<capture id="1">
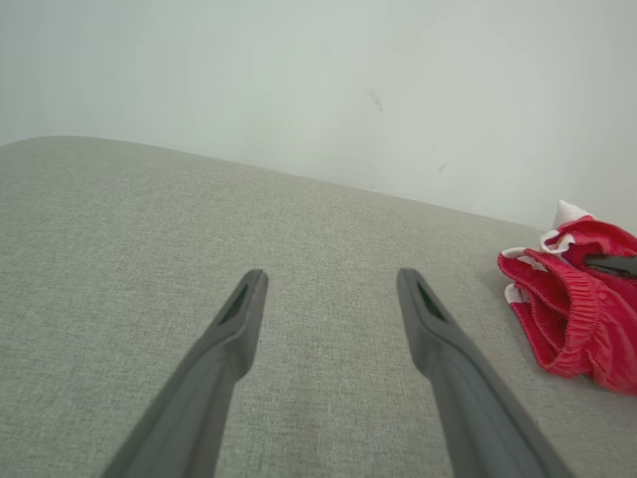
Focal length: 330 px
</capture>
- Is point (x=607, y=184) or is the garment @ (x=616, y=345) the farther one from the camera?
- Point (x=607, y=184)
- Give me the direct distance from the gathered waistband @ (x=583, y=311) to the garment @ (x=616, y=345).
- 31 millimetres
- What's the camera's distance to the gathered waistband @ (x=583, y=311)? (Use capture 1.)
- 183 millimetres
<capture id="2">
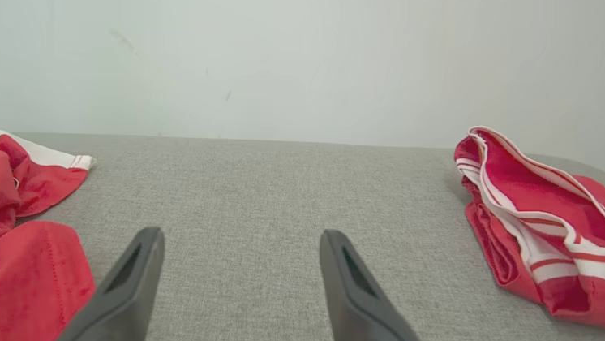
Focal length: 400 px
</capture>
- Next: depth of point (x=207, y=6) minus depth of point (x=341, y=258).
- 448 millimetres
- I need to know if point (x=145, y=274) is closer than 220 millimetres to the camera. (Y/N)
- Y
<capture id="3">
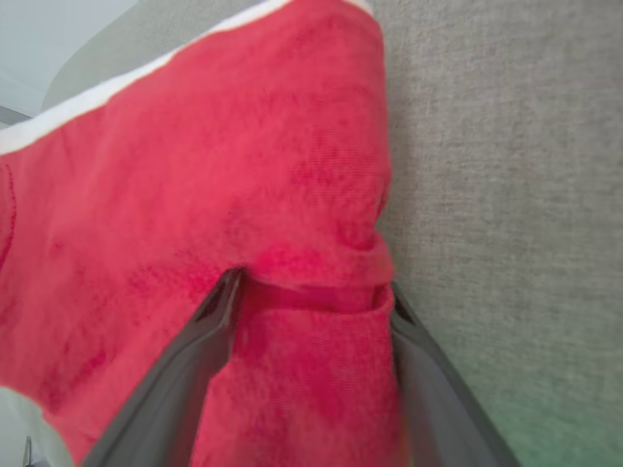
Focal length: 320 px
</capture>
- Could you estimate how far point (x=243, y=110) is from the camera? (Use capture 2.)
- 607 millimetres
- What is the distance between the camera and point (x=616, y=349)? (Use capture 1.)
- 186 millimetres
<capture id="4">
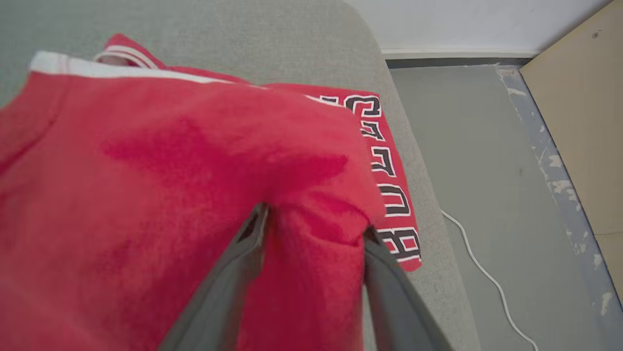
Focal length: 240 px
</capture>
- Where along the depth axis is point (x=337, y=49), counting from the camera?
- 262 millimetres
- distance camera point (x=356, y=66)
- 262 millimetres
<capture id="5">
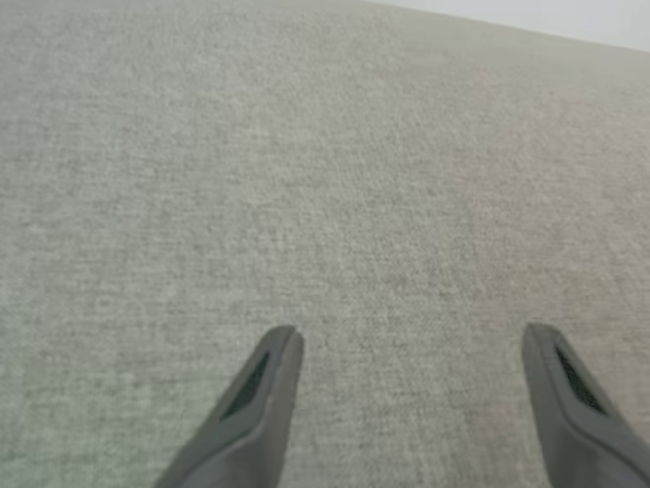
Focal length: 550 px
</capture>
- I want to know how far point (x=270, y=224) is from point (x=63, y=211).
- 45 millimetres
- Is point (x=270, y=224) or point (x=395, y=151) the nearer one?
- Point (x=270, y=224)
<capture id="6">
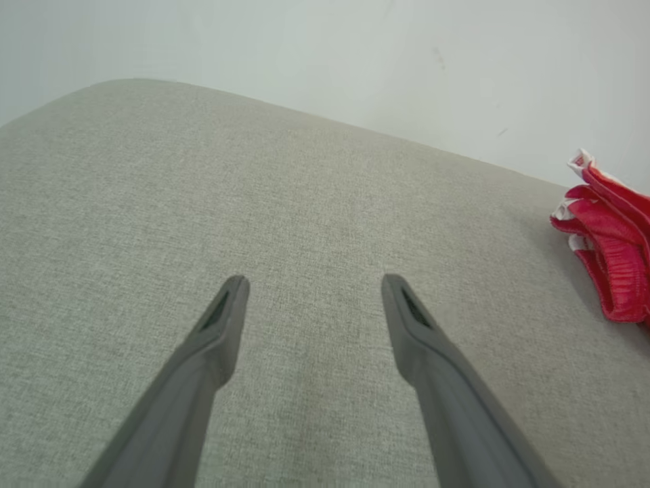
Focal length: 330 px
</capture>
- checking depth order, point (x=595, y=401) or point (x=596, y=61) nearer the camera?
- Point (x=595, y=401)
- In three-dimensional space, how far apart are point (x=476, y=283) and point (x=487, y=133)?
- 466 millimetres
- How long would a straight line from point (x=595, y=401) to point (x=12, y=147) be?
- 417 millimetres
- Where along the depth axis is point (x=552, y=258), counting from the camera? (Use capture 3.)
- 85 millimetres
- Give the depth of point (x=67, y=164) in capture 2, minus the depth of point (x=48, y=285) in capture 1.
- 119 millimetres
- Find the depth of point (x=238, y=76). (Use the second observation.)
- 584 millimetres
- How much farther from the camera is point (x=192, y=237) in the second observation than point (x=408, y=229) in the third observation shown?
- 150 millimetres
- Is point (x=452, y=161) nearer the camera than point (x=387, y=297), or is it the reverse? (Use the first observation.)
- Point (x=387, y=297)
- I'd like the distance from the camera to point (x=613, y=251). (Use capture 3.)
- 78 millimetres
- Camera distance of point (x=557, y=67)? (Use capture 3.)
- 92 millimetres
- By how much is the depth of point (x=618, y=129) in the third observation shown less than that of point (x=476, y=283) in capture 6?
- 135 millimetres
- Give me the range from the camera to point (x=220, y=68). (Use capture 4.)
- 218 millimetres
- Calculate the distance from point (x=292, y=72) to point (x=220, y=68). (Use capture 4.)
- 67 millimetres
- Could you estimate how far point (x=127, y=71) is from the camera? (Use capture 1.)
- 490 millimetres
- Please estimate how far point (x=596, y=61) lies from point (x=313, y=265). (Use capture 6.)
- 600 millimetres
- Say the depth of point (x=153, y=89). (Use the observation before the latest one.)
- 172 millimetres
